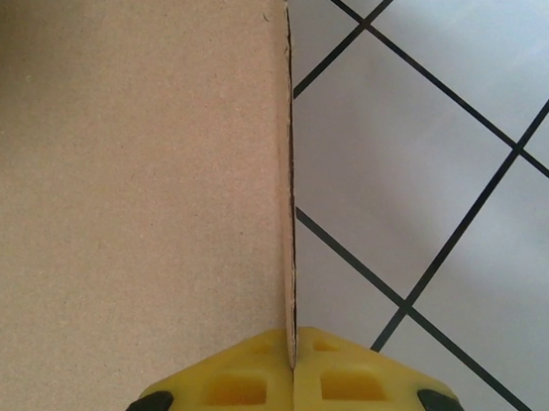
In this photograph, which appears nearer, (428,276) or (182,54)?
(182,54)

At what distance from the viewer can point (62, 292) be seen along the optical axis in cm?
13.3

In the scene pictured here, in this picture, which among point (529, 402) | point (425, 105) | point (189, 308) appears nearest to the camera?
point (189, 308)

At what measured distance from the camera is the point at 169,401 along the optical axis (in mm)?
61

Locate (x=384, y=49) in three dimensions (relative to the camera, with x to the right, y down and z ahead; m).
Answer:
(0.056, -0.080, 0.197)

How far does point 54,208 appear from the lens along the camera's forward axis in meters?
0.138

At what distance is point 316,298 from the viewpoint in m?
0.163

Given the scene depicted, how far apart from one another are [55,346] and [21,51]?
0.112 metres

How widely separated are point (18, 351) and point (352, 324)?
0.122 meters

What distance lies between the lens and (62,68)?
147 mm

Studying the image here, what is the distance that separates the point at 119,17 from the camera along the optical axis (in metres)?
0.149

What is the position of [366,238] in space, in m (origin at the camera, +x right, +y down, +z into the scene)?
(0.040, 0.014, 0.172)

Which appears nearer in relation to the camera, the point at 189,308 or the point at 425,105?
the point at 189,308

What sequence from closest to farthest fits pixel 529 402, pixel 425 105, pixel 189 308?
pixel 189 308 < pixel 529 402 < pixel 425 105

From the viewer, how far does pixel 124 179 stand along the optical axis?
5.36 inches

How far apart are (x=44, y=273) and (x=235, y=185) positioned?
7.3 centimetres

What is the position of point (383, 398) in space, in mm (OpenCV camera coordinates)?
(18, 31, 63)

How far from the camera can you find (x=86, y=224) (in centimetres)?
13.6

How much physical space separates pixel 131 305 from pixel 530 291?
170mm

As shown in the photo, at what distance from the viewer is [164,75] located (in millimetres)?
143

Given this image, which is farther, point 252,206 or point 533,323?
point 533,323

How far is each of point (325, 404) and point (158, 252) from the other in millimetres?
86

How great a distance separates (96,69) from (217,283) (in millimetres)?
91
